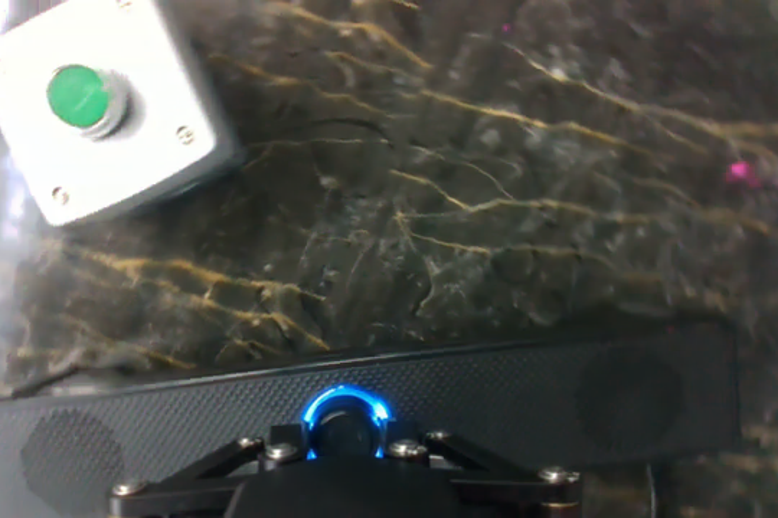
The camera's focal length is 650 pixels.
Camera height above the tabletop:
32 cm
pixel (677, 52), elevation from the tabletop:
0 cm
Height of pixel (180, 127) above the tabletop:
7 cm
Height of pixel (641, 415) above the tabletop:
6 cm
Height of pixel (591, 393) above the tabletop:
6 cm
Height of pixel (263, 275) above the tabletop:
0 cm
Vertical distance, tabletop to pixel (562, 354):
6 cm
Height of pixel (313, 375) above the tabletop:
6 cm
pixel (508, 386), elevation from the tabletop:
6 cm
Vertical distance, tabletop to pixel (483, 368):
6 cm
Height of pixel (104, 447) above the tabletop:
6 cm
